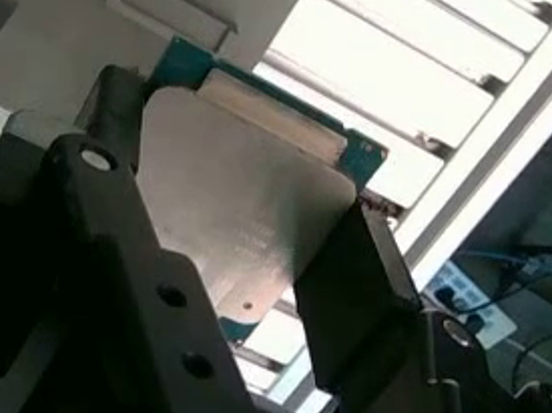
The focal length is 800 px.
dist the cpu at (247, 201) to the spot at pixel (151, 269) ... 2.2 inches
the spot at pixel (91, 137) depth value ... 4.4 inches
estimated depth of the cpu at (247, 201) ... 5.6 inches
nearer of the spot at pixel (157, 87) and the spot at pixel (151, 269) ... the spot at pixel (151, 269)
